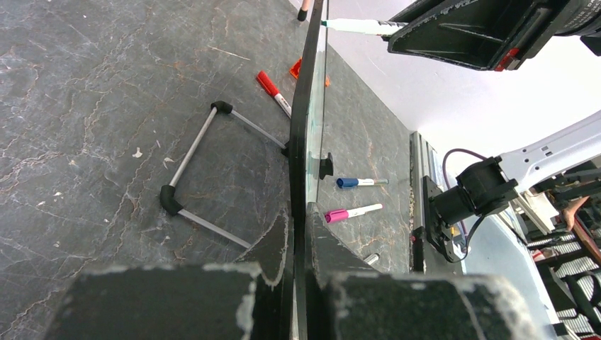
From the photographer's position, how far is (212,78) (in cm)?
36.9

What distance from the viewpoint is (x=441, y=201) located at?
58.3cm

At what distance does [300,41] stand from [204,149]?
16.13 inches

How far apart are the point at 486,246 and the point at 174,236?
2.385ft

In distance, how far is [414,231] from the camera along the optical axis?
512 millimetres

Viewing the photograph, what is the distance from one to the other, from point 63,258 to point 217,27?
0.363m

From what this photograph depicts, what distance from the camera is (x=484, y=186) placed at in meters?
0.521

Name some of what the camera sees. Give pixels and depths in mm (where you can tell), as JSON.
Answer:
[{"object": "wire stand", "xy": [169, 201]}, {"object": "red marker", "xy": [273, 91], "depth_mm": 433}]

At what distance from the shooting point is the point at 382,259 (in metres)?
0.408

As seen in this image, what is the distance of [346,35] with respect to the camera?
2.429ft

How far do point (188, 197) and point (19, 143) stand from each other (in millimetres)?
115

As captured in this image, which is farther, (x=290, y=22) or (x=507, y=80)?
(x=507, y=80)

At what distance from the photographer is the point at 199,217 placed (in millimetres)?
260

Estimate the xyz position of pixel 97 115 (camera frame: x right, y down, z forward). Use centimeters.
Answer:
(-16.8, -4.5, 24.5)

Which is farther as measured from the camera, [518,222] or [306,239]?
[518,222]

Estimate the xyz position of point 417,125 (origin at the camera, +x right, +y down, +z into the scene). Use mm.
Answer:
(304, -126, 831)

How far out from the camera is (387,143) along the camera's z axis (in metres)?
0.648

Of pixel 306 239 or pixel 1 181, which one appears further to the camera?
pixel 1 181
